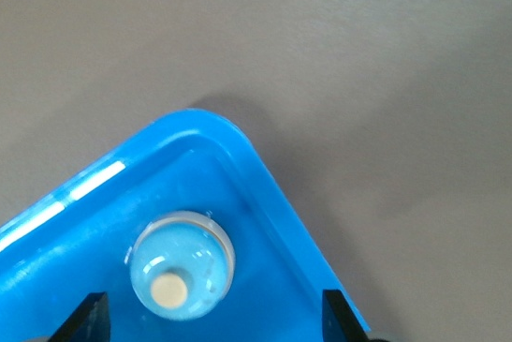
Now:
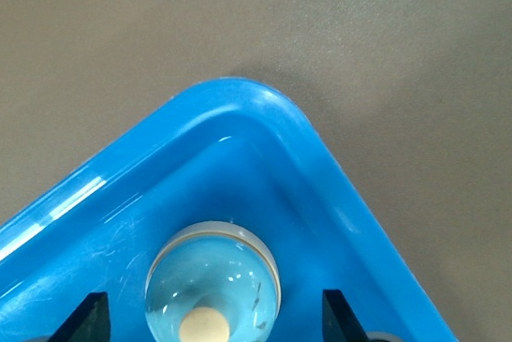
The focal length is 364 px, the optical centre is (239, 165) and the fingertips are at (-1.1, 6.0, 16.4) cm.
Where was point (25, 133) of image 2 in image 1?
[46, 136]
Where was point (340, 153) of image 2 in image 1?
[277, 163]
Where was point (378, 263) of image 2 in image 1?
[299, 251]
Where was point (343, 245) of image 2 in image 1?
[276, 236]
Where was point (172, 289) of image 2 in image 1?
[149, 261]
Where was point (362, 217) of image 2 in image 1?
[289, 218]
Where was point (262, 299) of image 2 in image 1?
[213, 270]
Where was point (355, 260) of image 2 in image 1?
[283, 247]
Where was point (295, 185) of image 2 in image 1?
[243, 188]
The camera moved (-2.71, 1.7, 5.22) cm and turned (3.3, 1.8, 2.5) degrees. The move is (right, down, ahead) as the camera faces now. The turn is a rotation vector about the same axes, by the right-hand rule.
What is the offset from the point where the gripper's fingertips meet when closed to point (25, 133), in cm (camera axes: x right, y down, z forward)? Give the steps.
Same point in image 1: (46, 136)
Lens distortion: small
Corrected for the turn = (46, 136) rotated by (-3.3, -1.8, -2.5) degrees = (31, 166)
Parallax in y = 166 - 133 = 33 px
Pixels from centre = 166 - 165 = 1 px
Depth = (focal length * move down - pixels from centre * move ahead) / parallax = (364 * 1.7 - 1 * 5.22) / 33 = (618.8 - 5.22) / 33 = 613.58 / 33 = 18.6 cm
Right of the camera = (x - centre x) * depth / focal length = (25 - 239) * 18.6 / 364 = -10.9 cm
Down from the camera = (y - centre y) * depth / focal length = (133 - 165) * 18.6 / 364 = -1.6 cm
From the fingertips = (right, down, depth) - fingertips = (-10.9, -1.6, 18.6) - (-1.1, 6.0, 16.4) = (-9.8, -7.6, 2.2) cm
Between the fingers? no
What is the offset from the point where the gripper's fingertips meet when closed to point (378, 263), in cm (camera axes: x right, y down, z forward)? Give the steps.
Same point in image 1: (299, 251)
Lens distortion: small
Corrected for the turn = (299, 251) rotated by (-3.3, -1.8, -2.5) degrees = (292, 270)
Parallax in x = 292 - 378 = -86 px
Pixels from centre = 292 - 239 = 53 px
Depth = (focal length * move right - pixels from centre * move ahead) / parallax = (364 * (-2.71) - 53 * 5.22) / (-86) = (-986.44 - 276.66) / (-86) = -1263.1 / (-86) = 14.7 cm
Right of the camera = (x - centre x) * depth / focal length = (378 - 239) * 14.7 / 364 = 5.6 cm
Down from the camera = (y - centre y) * depth / focal length = (263 - 165) * 14.7 / 364 = 4.0 cm
From the fingertips = (right, down, depth) - fingertips = (5.6, 4.0, 14.7) - (-1.1, 6.0, 16.4) = (6.7, -2.0, -1.7) cm
Between the fingers? no
